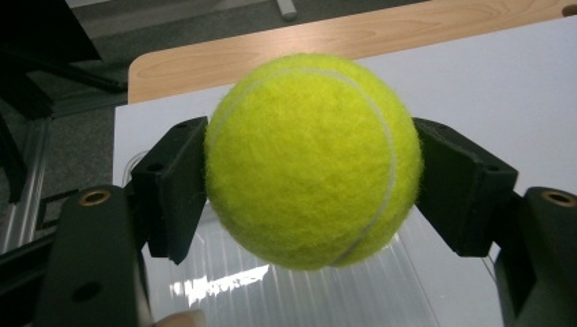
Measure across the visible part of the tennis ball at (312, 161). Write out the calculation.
Physical span ≈ 6.7 cm
Edges: (206, 161), (421, 161)
Span in pixels = 421 − 206 = 215 px
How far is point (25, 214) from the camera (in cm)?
91.9
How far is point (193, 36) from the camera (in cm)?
141.9
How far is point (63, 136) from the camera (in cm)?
108.8
